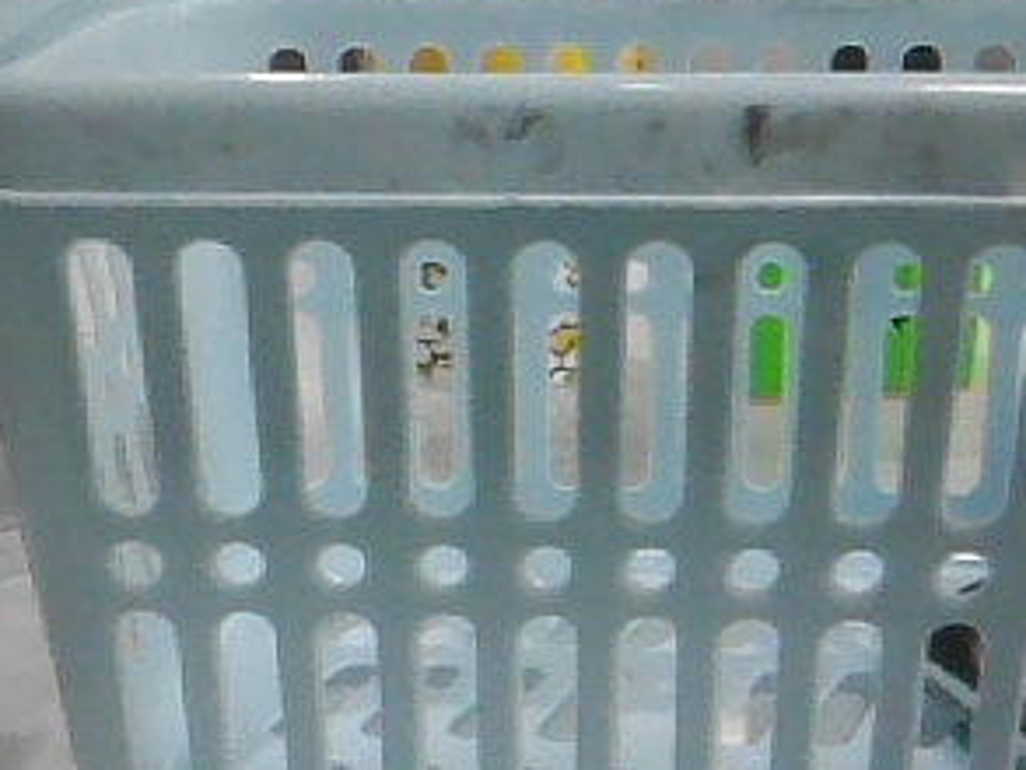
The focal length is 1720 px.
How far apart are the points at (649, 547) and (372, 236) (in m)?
0.07
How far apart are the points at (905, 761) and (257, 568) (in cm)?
12.9
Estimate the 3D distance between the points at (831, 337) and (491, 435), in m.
0.06
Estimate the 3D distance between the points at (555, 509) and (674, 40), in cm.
20.0
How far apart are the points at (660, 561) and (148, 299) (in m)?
0.10
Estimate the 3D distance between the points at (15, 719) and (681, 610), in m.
0.21
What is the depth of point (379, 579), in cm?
32.0
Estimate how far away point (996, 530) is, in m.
0.31
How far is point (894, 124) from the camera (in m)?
0.26
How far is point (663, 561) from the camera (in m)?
0.32
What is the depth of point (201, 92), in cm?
26.2
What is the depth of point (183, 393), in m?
0.30
